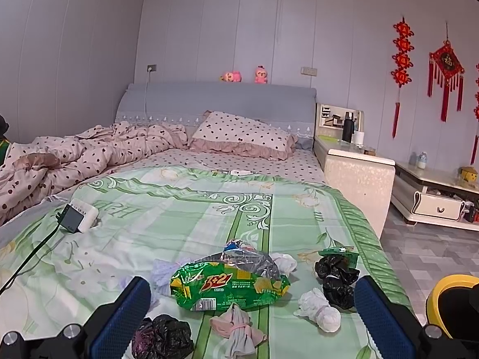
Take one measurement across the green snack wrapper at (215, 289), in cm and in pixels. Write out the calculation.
Physical size ≈ 15.7 cm
Opposite edges: (181, 307), (274, 261)
Apparent size = sqrt((274 - 181)^2 + (307 - 261)^2) = 104 px
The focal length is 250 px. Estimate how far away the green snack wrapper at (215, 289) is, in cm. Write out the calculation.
Depth = focal length * physical size / apparent size = 250 * 15.7 / 104 = 37.7 cm
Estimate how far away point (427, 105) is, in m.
2.112
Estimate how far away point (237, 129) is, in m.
1.876
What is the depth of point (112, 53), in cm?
191.5
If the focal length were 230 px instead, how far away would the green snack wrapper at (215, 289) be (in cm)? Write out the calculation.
Depth = focal length * physical size / apparent size = 230 * 15.7 / 104 = 34.7 cm
